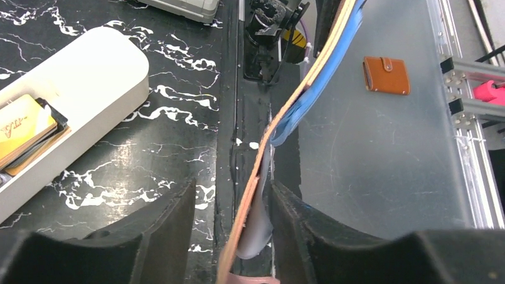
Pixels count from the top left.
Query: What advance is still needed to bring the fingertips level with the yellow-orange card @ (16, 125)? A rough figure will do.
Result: ~16 cm
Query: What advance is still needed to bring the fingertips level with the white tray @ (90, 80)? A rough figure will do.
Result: ~28 cm
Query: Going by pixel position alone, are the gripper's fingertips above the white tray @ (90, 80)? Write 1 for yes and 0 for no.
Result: 0
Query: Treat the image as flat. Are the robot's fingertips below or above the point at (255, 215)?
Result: above
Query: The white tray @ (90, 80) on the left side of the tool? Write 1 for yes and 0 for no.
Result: 1
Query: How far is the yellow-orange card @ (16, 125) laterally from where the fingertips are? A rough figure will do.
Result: left: 27 cm
